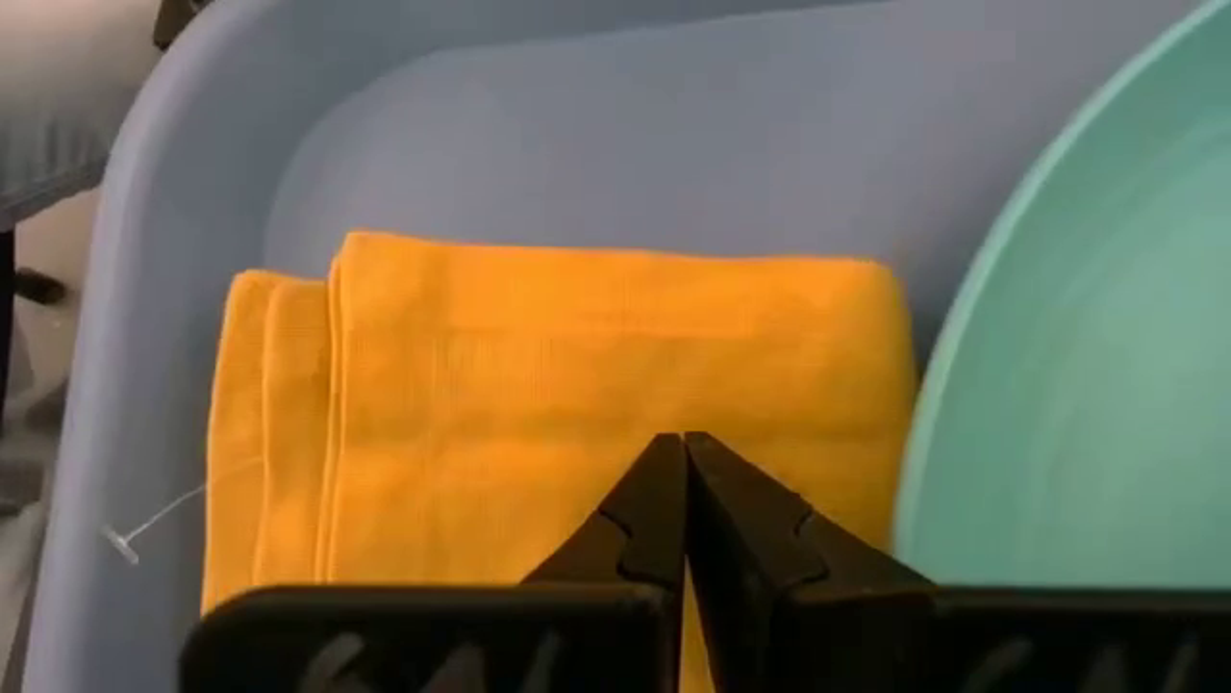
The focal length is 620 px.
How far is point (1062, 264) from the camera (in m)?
0.109
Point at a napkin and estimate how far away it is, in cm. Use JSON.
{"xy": [577, 387], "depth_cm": 10.7}
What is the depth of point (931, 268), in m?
0.123
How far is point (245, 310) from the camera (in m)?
0.111
